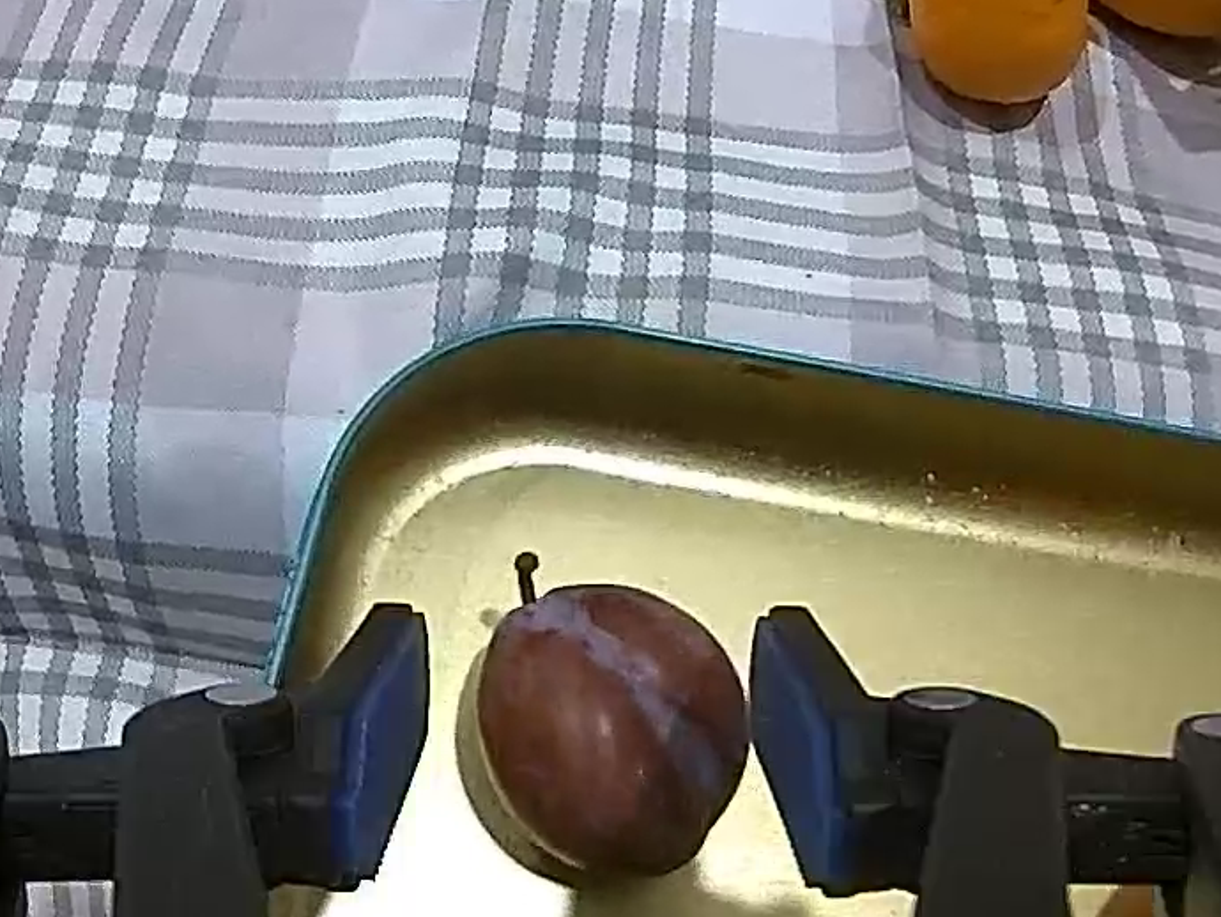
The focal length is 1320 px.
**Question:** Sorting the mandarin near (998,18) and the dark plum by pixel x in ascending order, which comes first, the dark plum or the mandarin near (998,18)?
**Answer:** the dark plum

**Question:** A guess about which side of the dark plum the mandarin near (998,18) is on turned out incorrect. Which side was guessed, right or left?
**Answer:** left

